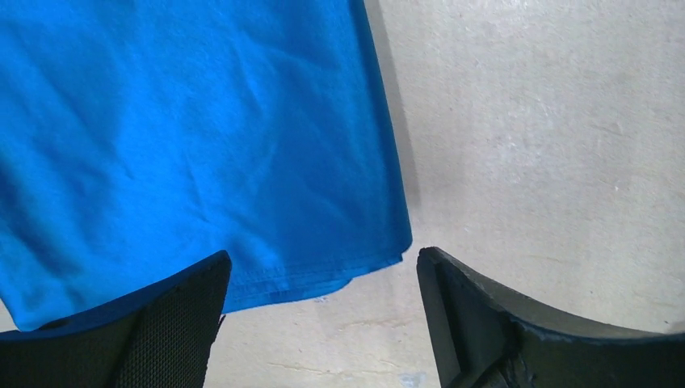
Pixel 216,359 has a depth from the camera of 23.0 centimetres.
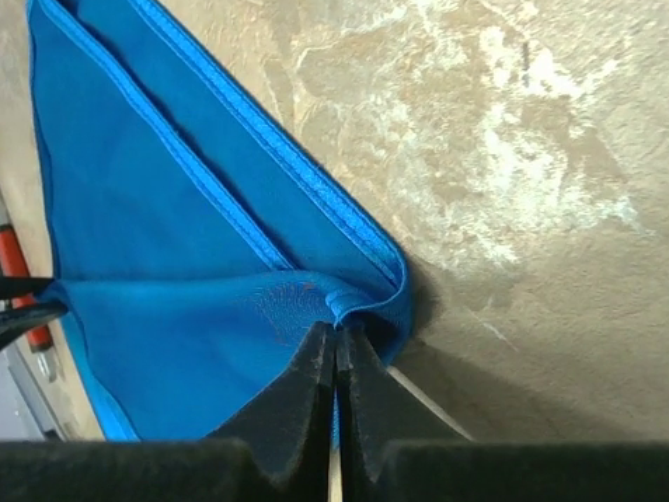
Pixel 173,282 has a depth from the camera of 23.9 centimetres.
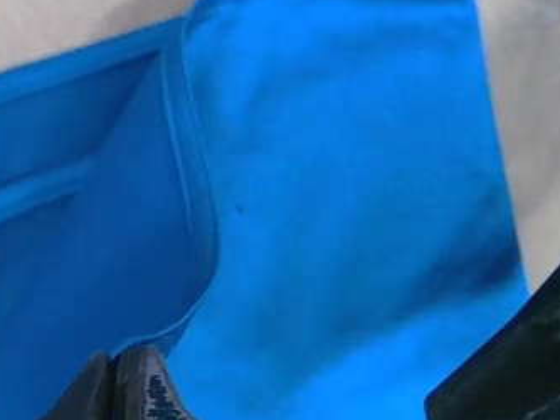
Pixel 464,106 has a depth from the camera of 26.9 centimetres.
